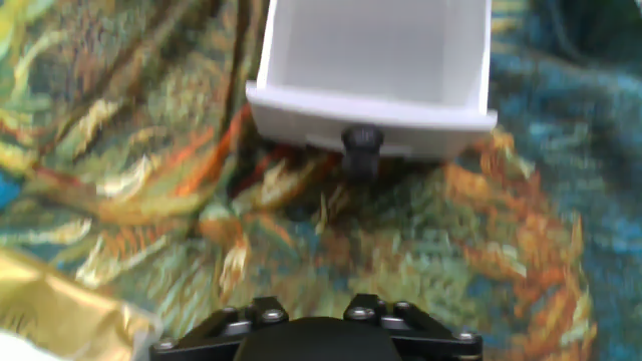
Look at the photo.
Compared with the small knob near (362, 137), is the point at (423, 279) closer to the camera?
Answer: No.
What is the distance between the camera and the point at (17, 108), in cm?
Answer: 38.2
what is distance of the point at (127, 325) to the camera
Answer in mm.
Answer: 297
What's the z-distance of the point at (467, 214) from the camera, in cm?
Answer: 38.3
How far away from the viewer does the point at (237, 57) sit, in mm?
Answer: 411
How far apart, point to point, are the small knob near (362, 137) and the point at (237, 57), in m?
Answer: 0.169
